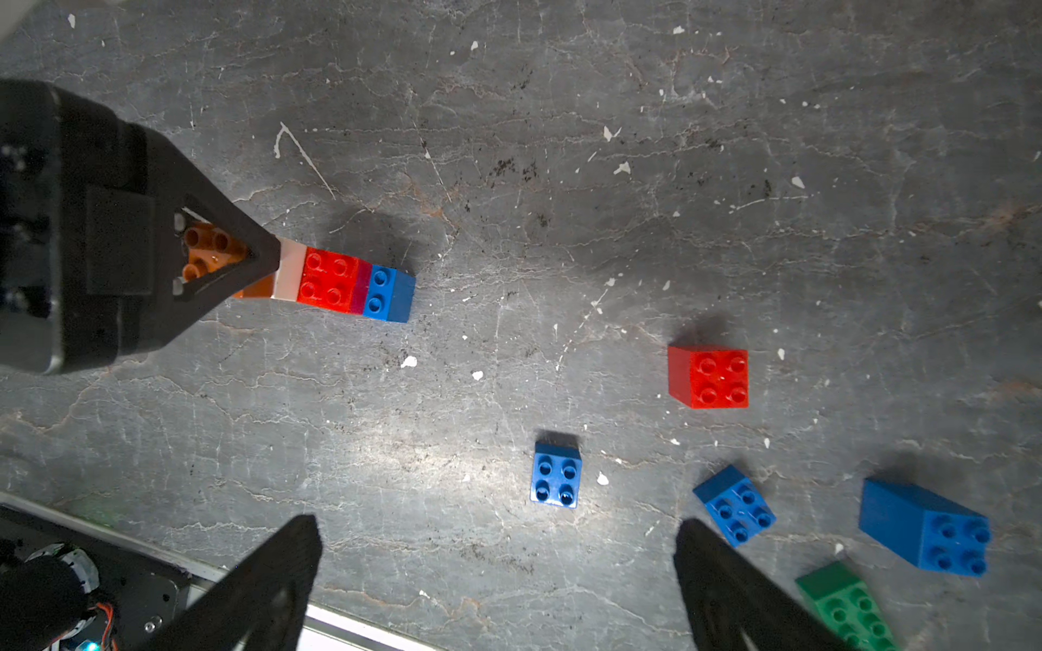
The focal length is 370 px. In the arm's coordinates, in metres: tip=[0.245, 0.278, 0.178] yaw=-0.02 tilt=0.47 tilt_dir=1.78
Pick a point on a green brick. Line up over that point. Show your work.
Green brick: at (841, 602)
Going straight down, the gripper lands at: (531, 401)
Error right in the picture ≈ 0.195 m
Error up in the picture ≈ -0.109 m
Picture right, in the arm's axes = (cos(yaw), sin(yaw)) = (cos(-0.02), sin(-0.02)) = (1.000, -0.020)
Picture up, in the arm's axes = (-sin(yaw), cos(yaw)) = (0.020, 1.000)
Move = error right * picture right + error up * picture up = 0.195 * (1.000, -0.020) + (-0.109) * (0.020, 1.000) = (0.193, -0.113) m
New position = tip + move = (0.245, 0.278) + (0.193, -0.113) = (0.438, 0.165) m
Distance to move = sqrt(0.193^2 + (-0.113)^2) = 0.224 m
Lined up before moving (within 0.02 m)? 0.224 >= 0.02, so no
